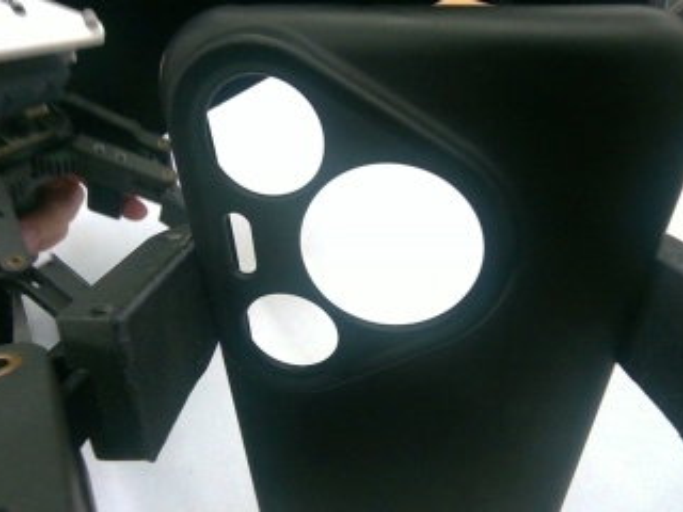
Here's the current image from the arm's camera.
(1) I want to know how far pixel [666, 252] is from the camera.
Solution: about 0.076 metres
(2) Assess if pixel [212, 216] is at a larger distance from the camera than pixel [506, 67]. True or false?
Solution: true
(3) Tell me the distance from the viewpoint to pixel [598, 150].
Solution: about 0.065 metres
